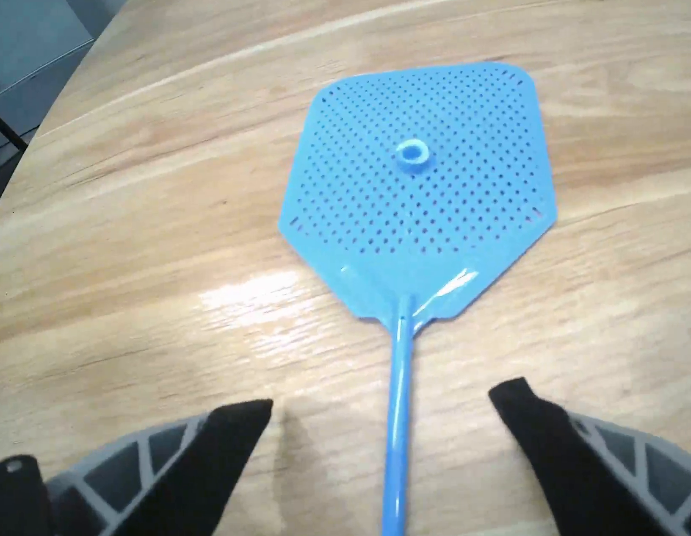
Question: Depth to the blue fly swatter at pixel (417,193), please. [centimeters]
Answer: 16.0cm

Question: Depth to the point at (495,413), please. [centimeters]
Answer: 11.2cm

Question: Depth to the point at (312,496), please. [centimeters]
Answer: 11.4cm

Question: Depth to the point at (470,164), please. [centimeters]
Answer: 16.0cm

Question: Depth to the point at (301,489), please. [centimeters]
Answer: 11.6cm

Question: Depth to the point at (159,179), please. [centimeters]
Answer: 21.0cm

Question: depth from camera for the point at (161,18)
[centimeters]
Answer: 32.8cm

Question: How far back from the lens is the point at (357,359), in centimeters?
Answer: 13.2cm

